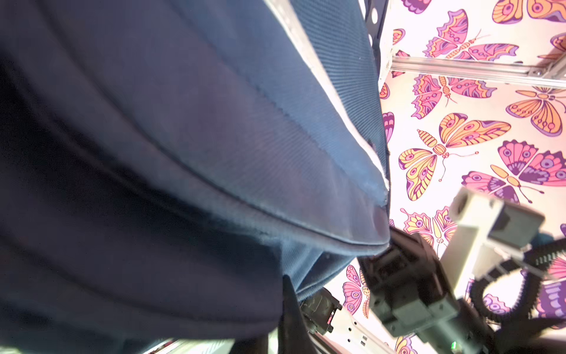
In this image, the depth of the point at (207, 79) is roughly 0.045 meters.
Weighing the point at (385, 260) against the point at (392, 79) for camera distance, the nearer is the point at (385, 260).
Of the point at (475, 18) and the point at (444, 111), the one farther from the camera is the point at (444, 111).
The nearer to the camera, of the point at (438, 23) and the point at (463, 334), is the point at (463, 334).
